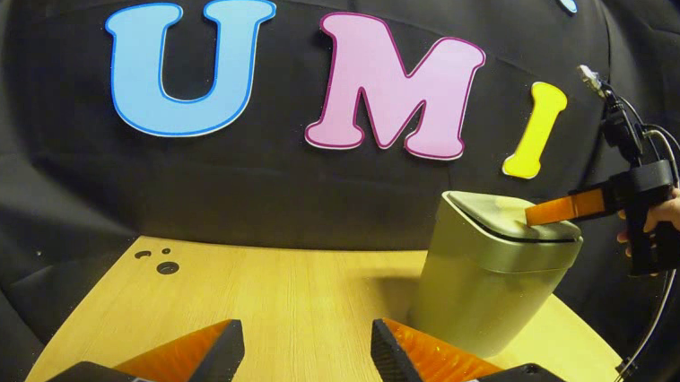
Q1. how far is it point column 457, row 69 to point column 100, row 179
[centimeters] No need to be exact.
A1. 80

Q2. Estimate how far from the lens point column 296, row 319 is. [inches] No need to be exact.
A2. 18

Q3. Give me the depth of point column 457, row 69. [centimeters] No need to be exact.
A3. 50

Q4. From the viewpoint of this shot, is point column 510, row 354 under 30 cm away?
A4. no

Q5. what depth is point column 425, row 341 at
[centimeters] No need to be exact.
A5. 11

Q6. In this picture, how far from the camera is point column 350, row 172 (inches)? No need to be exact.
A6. 23

